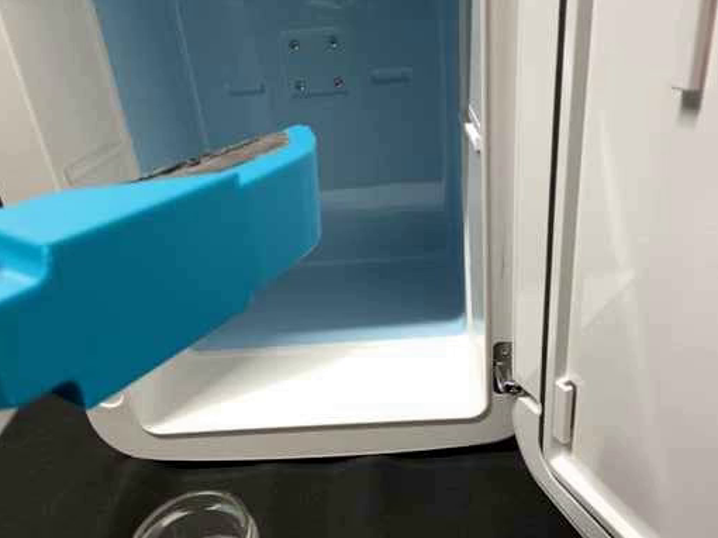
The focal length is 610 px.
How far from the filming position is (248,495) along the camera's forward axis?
1.236 feet

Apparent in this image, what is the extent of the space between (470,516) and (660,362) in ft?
0.504

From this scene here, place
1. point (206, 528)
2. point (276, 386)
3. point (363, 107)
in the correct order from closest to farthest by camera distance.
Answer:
point (206, 528)
point (276, 386)
point (363, 107)

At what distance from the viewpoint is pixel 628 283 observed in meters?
0.248

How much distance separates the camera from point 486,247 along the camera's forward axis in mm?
321

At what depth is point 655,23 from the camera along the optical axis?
20.7 centimetres

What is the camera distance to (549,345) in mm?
299

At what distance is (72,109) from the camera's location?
0.328 meters

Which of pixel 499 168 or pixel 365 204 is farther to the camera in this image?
pixel 365 204

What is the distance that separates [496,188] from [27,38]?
0.237 metres

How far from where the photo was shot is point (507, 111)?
0.943ft

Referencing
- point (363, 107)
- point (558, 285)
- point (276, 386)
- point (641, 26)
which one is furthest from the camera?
point (363, 107)

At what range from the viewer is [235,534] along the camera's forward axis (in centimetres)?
35.2

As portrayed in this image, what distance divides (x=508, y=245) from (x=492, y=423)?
12.0 cm

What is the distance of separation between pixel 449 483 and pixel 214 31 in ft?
1.129

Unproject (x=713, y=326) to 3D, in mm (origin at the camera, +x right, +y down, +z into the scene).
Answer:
(124, 20, 214)

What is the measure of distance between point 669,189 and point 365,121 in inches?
12.00

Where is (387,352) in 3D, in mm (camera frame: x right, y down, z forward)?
(21, 60, 437)

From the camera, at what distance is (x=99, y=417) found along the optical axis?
392 millimetres

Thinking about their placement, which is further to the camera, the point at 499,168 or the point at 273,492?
the point at 273,492

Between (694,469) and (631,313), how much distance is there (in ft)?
0.210

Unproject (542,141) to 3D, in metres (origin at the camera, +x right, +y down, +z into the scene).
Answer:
(0.081, -0.056, 0.269)

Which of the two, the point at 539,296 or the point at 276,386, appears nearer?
the point at 539,296
